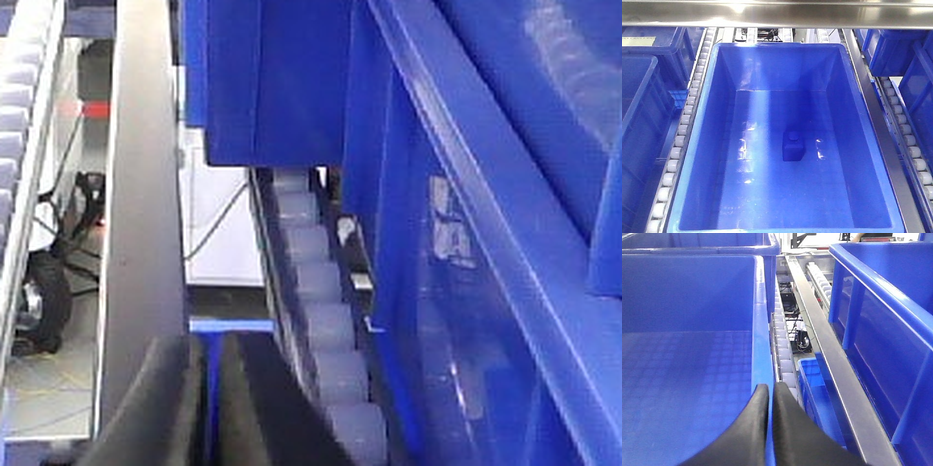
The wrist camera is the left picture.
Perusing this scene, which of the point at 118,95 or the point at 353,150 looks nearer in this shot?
the point at 353,150

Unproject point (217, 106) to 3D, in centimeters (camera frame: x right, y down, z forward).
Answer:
(-5.3, -7.1, 61.0)

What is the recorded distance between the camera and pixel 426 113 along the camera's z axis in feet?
1.16

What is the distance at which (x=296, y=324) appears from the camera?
0.54 metres

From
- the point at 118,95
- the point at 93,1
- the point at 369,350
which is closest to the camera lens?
the point at 369,350

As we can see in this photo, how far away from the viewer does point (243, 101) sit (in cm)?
60.8

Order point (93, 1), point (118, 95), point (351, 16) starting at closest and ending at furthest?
point (351, 16) → point (118, 95) → point (93, 1)

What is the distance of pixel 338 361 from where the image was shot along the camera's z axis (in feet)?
1.68

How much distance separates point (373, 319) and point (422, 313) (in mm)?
69

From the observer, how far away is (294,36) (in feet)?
1.92

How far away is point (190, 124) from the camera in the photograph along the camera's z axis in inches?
24.90

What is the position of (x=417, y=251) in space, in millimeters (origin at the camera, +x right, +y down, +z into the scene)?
(43, 7, 452)

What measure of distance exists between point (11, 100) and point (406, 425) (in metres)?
0.39

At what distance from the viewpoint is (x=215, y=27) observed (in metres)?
0.58

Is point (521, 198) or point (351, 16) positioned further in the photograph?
point (351, 16)

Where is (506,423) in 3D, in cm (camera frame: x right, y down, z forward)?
(5.9, 5.8, 34.8)

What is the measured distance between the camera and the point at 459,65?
1.201 feet

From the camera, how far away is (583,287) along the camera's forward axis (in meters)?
0.25

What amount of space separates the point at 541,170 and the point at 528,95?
0.03 metres

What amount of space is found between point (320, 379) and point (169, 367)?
1.293 feet

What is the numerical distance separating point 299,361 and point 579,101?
0.26 m

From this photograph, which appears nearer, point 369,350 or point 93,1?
point 369,350

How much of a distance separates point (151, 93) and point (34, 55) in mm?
165
